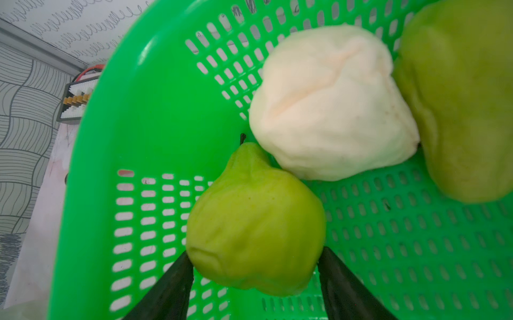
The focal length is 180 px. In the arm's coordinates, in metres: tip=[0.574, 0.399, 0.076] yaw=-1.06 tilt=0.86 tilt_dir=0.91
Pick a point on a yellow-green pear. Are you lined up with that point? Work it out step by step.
Yellow-green pear: pixel (255, 230)
Where the gripper would land if lowered straight down: (255, 258)
Error right in the image ≈ 0.011 m
Error up in the image ≈ 0.015 m
Image right, in the arm's axes = (cos(yaw), sin(yaw)) = (cos(-1.06), sin(-1.06)) = (0.489, -0.872)
Image up, in the arm's axes = (-sin(yaw), cos(yaw)) = (0.872, 0.489)
Move = error right · image right + error up · image up = 0.011 · (0.489, -0.872) + 0.015 · (0.872, 0.489) = (0.018, -0.002) m
Goal = tip + move = (0.574, 0.399) + (0.018, -0.002) = (0.592, 0.397) m
Length of the move = √(0.018² + (-0.002)²) = 0.018 m
Lined up (within 0.02 m)? 0.018 < 0.02, so yes
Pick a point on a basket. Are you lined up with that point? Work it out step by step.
Basket: pixel (139, 138)
Where the gripper would land if lowered straight down: (255, 258)
Error right in the image ≈ -0.060 m
Error up in the image ≈ 0.060 m
Image right, in the arm's axes = (cos(yaw), sin(yaw)) = (cos(-1.06), sin(-1.06)) = (0.489, -0.872)
Image up, in the arm's axes = (-sin(yaw), cos(yaw)) = (0.872, 0.489)
Move = error right · image right + error up · image up = -0.060 · (0.489, -0.872) + 0.060 · (0.872, 0.489) = (0.023, 0.082) m
Goal = tip + move = (0.574, 0.399) + (0.023, 0.082) = (0.597, 0.481) m
Length of the move = √(0.023² + 0.082²) = 0.085 m
Lined up (within 0.02 m)? 0.085 ≥ 0.02, so no
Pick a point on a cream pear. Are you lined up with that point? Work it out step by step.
Cream pear: pixel (330, 105)
Where the gripper would land if lowered straight down: (255, 258)
Error right in the image ≈ 0.044 m
Error up in the image ≈ 0.060 m
Image right, in the arm's axes = (cos(yaw), sin(yaw)) = (cos(-1.06), sin(-1.06)) = (0.489, -0.872)
Image up, in the arm's axes = (-sin(yaw), cos(yaw)) = (0.872, 0.489)
Move = error right · image right + error up · image up = 0.044 · (0.489, -0.872) + 0.060 · (0.872, 0.489) = (0.074, -0.009) m
Goal = tip + move = (0.574, 0.399) + (0.074, -0.009) = (0.648, 0.390) m
Length of the move = √(0.074² + (-0.009)²) = 0.075 m
Lined up (within 0.02 m)? 0.075 ≥ 0.02, so no
